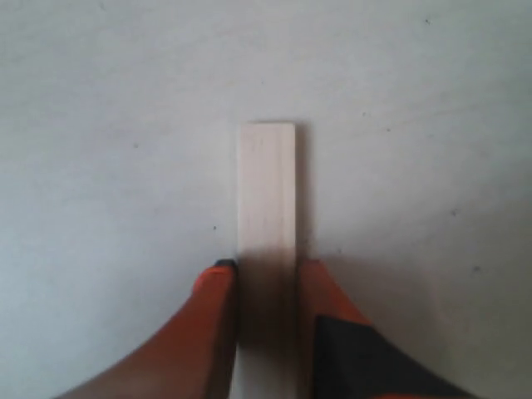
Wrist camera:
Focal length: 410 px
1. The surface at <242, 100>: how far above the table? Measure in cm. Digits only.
0.0
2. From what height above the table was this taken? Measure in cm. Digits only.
12.9
